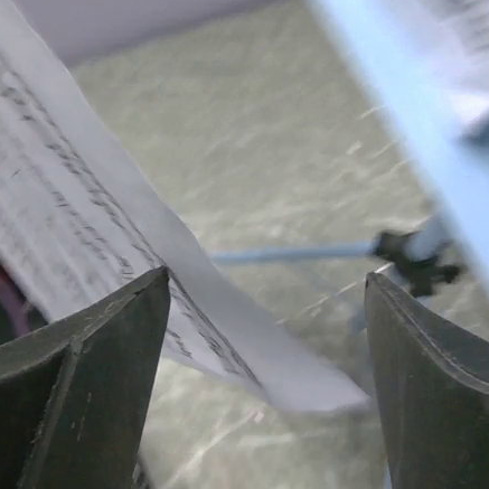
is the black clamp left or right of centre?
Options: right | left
right
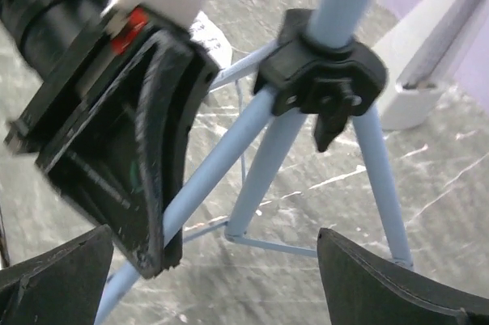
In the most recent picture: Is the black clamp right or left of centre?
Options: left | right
right
